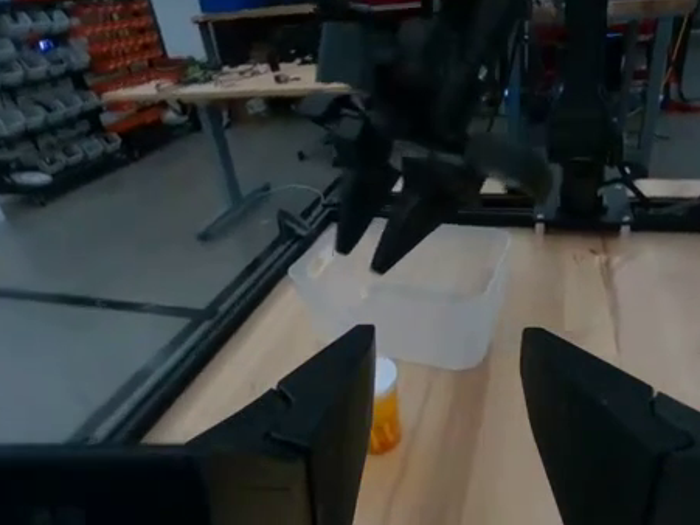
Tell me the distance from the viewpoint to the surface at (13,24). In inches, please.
148.7 in.
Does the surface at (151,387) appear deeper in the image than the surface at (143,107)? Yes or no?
No.
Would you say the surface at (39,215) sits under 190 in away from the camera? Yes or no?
Yes.
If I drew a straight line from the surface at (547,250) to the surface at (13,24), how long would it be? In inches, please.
172.7 in.
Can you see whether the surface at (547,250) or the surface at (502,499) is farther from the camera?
The surface at (547,250).
